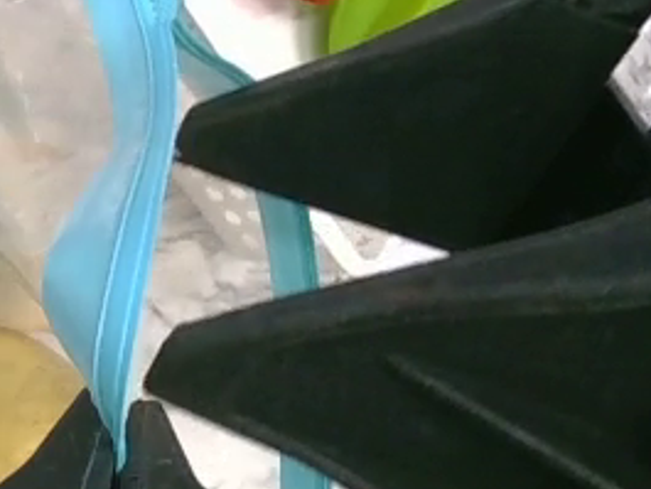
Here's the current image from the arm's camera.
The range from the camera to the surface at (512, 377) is 14.6cm.
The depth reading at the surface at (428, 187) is 22.1cm.
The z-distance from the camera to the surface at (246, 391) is 14.6cm.
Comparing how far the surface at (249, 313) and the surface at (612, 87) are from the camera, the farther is the surface at (612, 87).
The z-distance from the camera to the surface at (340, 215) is 22.4cm.
